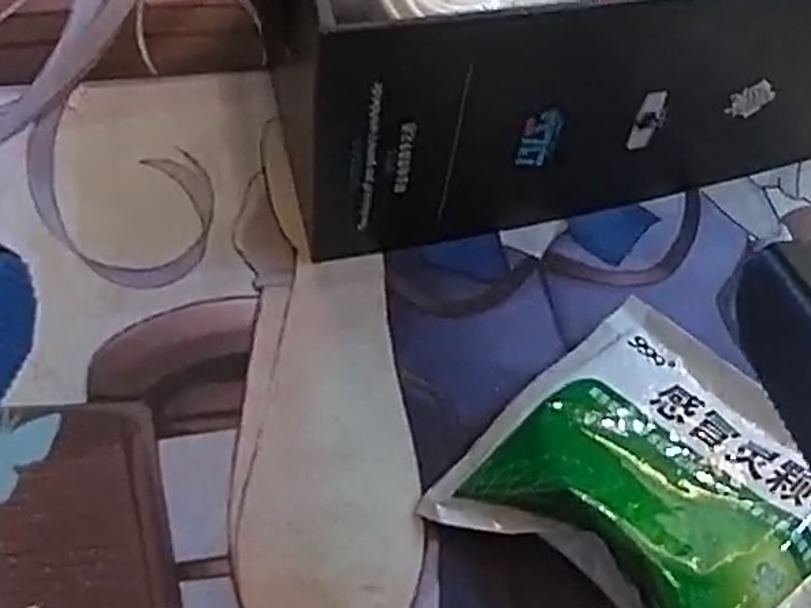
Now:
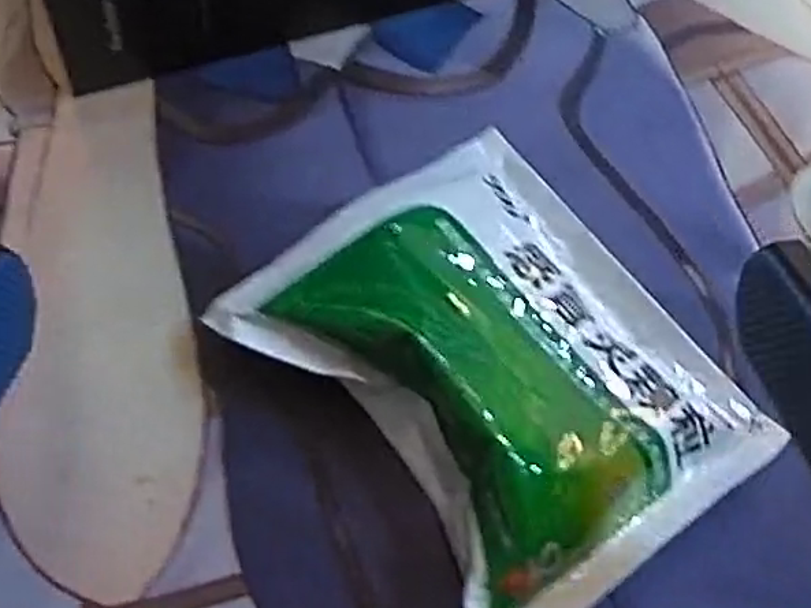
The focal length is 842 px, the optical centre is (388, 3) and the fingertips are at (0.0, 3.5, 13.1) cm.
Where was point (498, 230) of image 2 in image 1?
[652, 379]
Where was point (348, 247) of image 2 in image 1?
[548, 407]
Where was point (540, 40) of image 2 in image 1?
[704, 241]
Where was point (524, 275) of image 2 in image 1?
[672, 415]
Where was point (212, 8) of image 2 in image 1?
[448, 203]
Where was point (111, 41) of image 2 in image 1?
[359, 223]
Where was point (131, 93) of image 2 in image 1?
[364, 264]
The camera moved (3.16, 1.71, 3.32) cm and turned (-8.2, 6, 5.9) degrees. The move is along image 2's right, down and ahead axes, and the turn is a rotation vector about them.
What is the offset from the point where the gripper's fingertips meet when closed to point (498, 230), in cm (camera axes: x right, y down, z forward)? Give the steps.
Same point in image 1: (652, 379)
Lens distortion: too large to triangulate
Depth ≈ 14.5 cm
Right of the camera = (x - centre x) * depth / focal length = (498 - 388) * 14.5 / 842 = 1.9 cm
Down from the camera = (y - centre y) * depth / focal length = (230 - 3) * 14.5 / 842 = 3.9 cm
Offset = (right, down, depth) - fingertips = (1.9, 3.9, 14.5) - (0.0, 3.5, 13.1) = (1.9, 0.4, 1.4) cm
Between the fingers? maybe
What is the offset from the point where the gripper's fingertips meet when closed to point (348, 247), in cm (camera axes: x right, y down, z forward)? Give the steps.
Same point in image 1: (548, 407)
Lens distortion: too large to triangulate
Depth ≈ 13.3 cm
Right of the camera ≈ -0.7 cm
Down from the camera ≈ 4.0 cm
Offset = (right, down, depth) - fingertips = (-0.7, 4.0, 13.3) - (0.0, 3.5, 13.1) = (-0.7, 0.5, 0.2) cm
Between the fingers? yes
